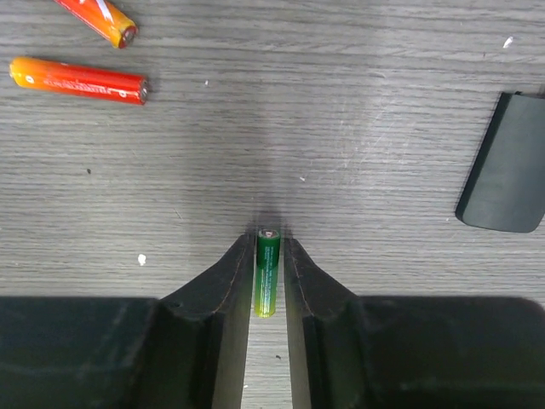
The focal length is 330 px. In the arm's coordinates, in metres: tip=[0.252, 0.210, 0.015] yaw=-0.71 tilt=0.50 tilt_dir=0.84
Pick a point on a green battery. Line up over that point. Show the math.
Green battery: at (267, 251)
Going straight down, the gripper lands at: (267, 244)
Error right in the picture ≈ 0.000 m
Error up in the picture ≈ 0.000 m
Picture right, in the arm's axes = (cos(yaw), sin(yaw)) = (cos(-0.71), sin(-0.71)) = (0.758, -0.652)
Picture up, in the arm's axes = (-sin(yaw), cos(yaw)) = (0.652, 0.758)
Move = error right × picture right + error up × picture up = 0.000 × (0.758, -0.652) + 0.000 × (0.652, 0.758) = (0.000, 0.000) m
Target = tip + move = (0.252, 0.210) + (0.000, 0.000) = (0.252, 0.210) m
Distance to move = √(0.000² + 0.000²) = 0.000 m
Lined up before the move (within 0.02 m)? 0.000 < 0.02, so yes
